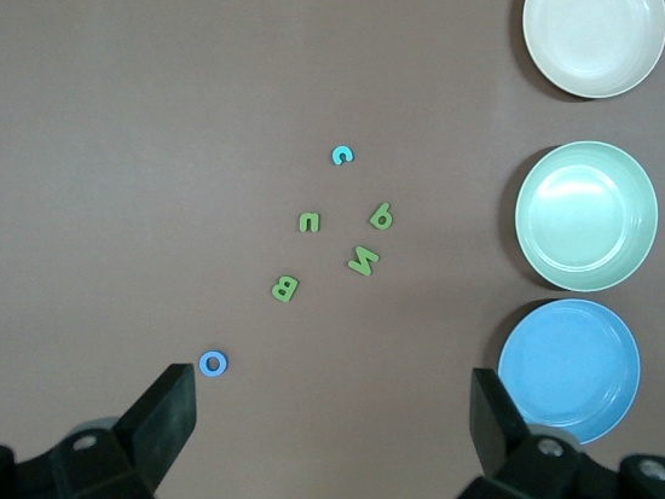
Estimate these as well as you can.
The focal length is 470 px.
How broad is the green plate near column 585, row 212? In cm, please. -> 19 cm
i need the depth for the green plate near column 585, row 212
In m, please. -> 0.63 m
